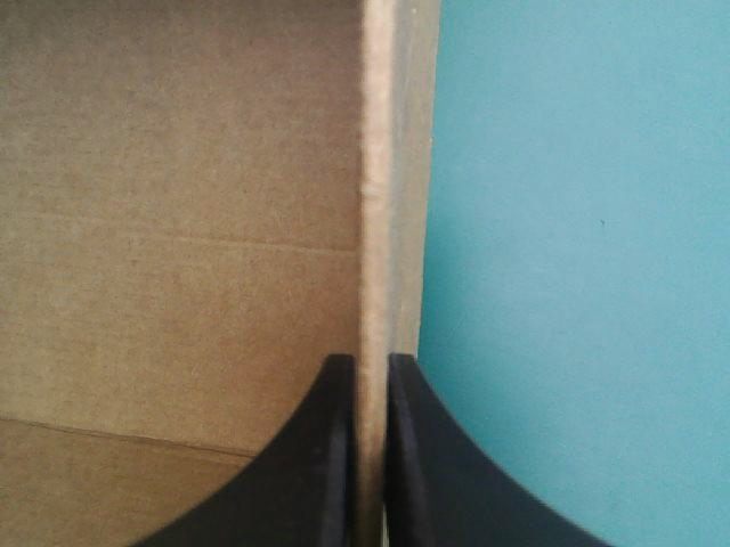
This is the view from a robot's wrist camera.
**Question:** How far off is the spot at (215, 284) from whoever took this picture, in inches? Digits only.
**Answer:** 7.4

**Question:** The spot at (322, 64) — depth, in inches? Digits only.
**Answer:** 6.8

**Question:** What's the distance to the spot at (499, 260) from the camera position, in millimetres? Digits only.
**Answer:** 323

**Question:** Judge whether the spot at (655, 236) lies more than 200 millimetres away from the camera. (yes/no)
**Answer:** yes

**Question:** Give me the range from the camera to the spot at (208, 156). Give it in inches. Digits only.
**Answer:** 7.0

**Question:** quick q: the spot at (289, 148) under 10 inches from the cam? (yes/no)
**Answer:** yes

